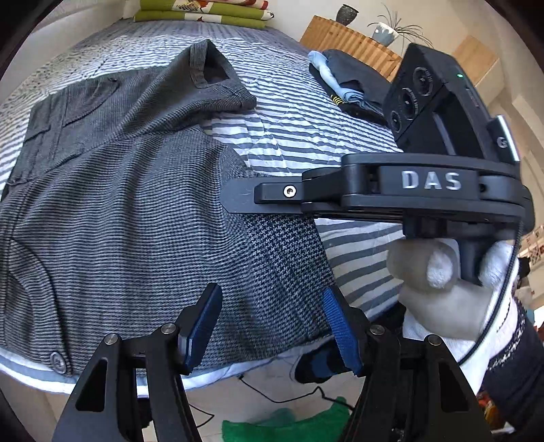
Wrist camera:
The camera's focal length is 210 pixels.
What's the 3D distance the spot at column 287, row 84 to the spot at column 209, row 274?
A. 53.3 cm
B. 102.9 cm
A. 53.3 cm
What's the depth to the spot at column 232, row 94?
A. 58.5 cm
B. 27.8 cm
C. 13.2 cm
B. 27.8 cm
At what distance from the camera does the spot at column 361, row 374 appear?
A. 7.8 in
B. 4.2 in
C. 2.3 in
C. 2.3 in
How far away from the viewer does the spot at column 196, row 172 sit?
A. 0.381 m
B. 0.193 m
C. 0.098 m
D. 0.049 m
B. 0.193 m
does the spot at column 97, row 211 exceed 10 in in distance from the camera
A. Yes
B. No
B. No
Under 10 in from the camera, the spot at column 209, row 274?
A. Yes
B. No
A. Yes
